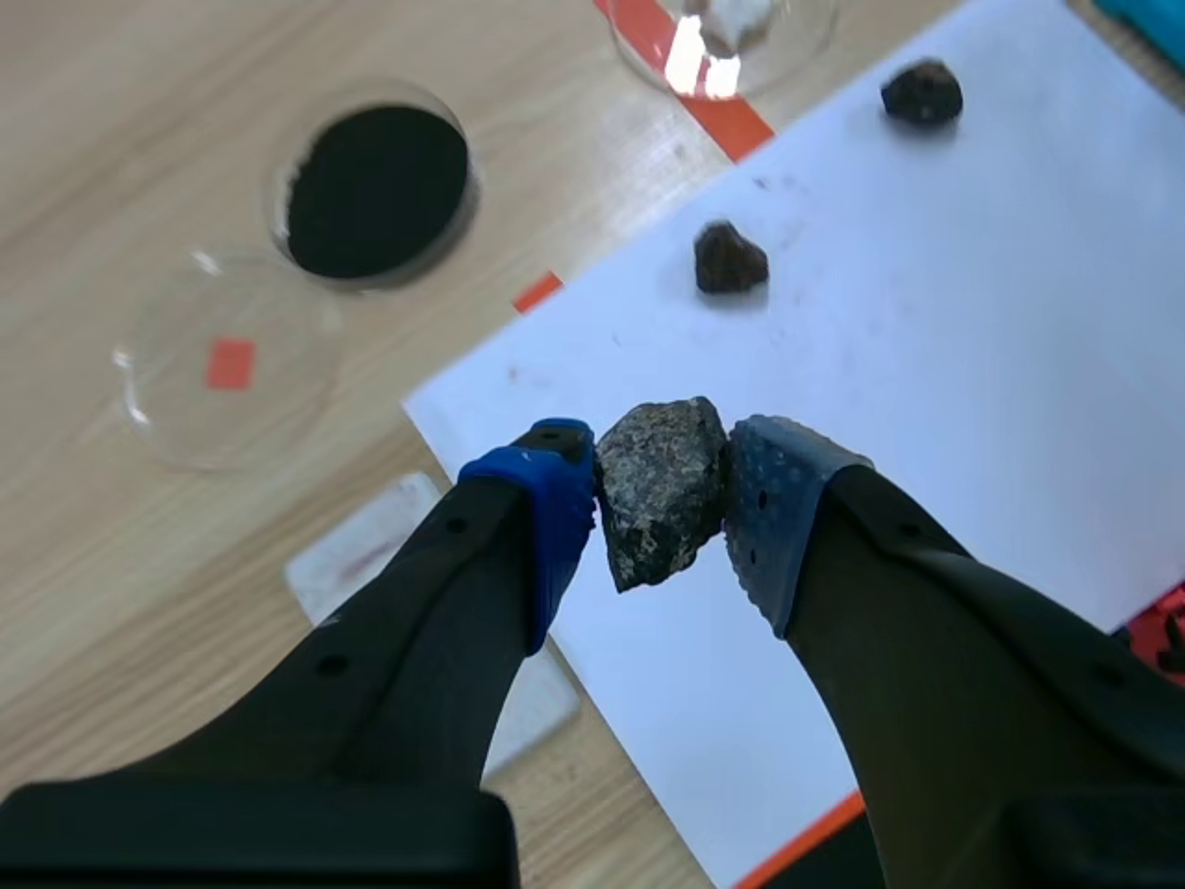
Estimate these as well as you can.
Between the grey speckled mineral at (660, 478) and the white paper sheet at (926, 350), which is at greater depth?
The white paper sheet
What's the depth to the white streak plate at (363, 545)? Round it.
10in
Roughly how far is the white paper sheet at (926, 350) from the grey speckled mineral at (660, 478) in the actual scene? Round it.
7in
